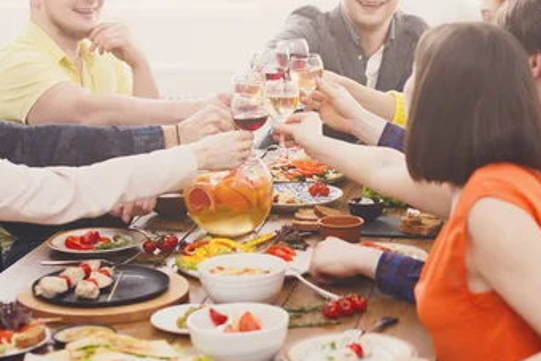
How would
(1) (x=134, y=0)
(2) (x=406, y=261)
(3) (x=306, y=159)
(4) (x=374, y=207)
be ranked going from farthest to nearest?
(1) (x=134, y=0)
(3) (x=306, y=159)
(4) (x=374, y=207)
(2) (x=406, y=261)

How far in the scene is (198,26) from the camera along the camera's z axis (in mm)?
4976

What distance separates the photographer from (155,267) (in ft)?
7.18

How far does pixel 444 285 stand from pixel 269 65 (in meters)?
1.30

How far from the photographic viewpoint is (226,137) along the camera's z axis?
2433mm

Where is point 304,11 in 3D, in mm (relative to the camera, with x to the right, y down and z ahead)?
(123, -606, 4156)

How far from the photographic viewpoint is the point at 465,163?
1.69 meters

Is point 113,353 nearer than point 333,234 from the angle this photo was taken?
Yes

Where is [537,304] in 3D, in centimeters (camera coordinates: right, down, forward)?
(35, 16, 152)

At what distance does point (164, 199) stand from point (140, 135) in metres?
0.22

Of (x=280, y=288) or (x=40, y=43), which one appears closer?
(x=280, y=288)

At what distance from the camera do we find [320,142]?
259cm

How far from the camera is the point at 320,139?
2.59 meters

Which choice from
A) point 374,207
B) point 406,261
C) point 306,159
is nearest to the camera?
point 406,261

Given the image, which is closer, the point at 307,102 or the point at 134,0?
the point at 307,102

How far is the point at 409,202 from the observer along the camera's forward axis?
8.17ft

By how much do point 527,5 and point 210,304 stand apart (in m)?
0.78

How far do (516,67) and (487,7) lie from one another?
157 cm

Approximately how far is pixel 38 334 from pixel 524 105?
2.64ft

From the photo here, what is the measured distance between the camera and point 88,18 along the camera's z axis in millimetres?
3505

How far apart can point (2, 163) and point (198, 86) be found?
2.81 metres

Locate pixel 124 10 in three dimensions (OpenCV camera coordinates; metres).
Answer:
(-0.63, -0.73, 5.01)

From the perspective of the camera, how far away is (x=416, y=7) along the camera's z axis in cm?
469
